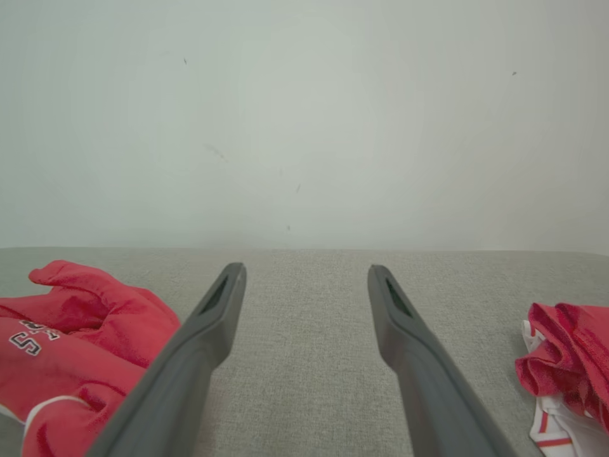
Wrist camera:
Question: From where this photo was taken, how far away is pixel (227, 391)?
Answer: 23.1 cm.

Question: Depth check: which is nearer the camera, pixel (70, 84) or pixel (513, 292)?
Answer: Pixel (513, 292).

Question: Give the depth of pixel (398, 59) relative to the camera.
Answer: 50.9 cm.

